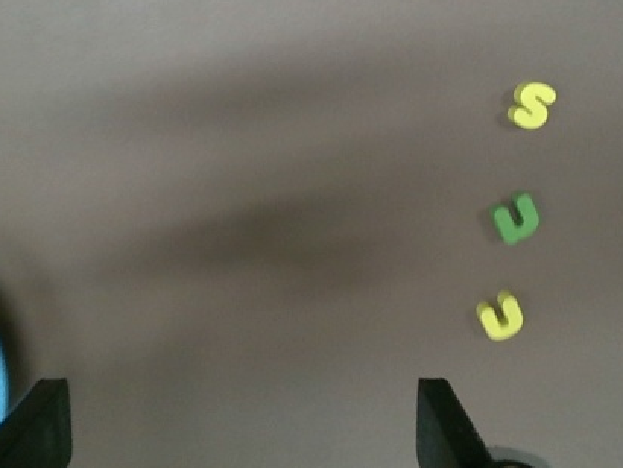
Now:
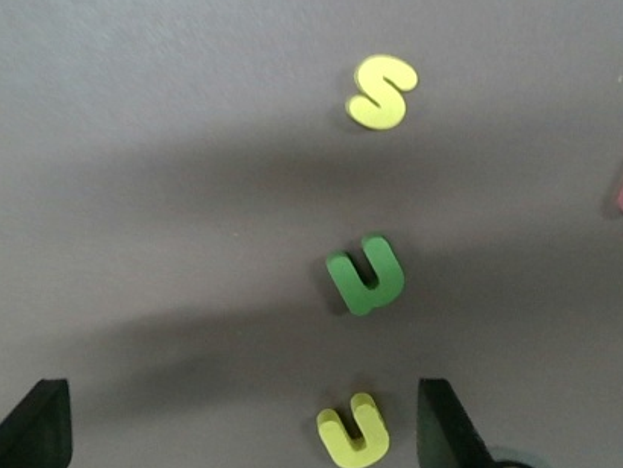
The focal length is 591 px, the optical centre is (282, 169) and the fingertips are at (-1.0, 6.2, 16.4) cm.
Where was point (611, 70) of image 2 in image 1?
out of view
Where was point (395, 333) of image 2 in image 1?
[529, 254]
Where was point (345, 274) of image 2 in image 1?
[505, 217]
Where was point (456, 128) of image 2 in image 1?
[576, 126]
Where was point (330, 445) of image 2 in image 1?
[488, 324]
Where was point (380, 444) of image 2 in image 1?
[517, 322]
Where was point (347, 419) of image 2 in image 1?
[496, 308]
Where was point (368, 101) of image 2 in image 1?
[525, 111]
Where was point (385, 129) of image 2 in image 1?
[534, 128]
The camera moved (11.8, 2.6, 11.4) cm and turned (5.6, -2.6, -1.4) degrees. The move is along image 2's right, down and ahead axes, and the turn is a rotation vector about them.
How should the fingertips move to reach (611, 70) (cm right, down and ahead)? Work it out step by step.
In image 1: out of view, so can't triangulate
Estimated depth ≈ 20.9 cm
Right of the camera ≈ 11.8 cm
Down from the camera ≈ -3.5 cm
Offset = (right, down, depth) - fingertips = (11.8, -3.5, 20.9) - (-1.0, 6.2, 16.4) = (12.8, -9.7, 4.5) cm
Would the fingertips close on that exact spot? no
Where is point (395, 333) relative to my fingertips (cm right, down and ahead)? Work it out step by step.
In image 1: (529, 254)
Lens distortion: small
With the camera's turn undone = (529, 254) rotated by (-5.6, 2.6, 1.4) degrees = (563, 323)
Disparity in x = 563 - 395 = 168 px
Pixels from centre = 563 - 282 = 281 px
Depth = (focal length * move right - pixels from centre * move ahead) / disparity = (591 * 11.8 - 281 * 11.4) / 168 = (6973.8 - 3203.4) / 168 = 3770.4 / 168 = 22.4 cm
Right of the camera = (x - centre x) * depth / focal length = (395 - 282) * 22.4 / 591 = 4.3 cm
Down from the camera = (y - centre y) * depth / focal length = (333 - 169) * 22.4 / 591 = 6.2 cm
Offset = (right, down, depth) - fingertips = (4.3, 6.2, 22.4) - (-1.0, 6.2, 16.4) = (5.3, 0.0, 6.0) cm
Would the fingertips close on that exact spot? no
